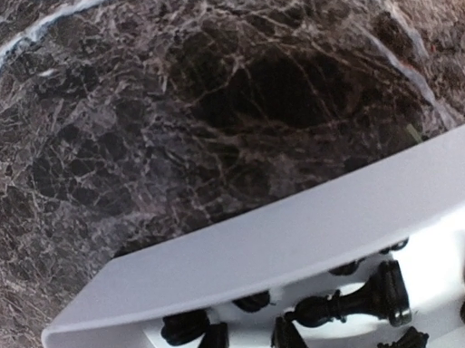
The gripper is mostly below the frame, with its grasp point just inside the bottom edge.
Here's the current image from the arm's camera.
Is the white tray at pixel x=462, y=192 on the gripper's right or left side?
right
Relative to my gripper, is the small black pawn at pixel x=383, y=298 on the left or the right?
right
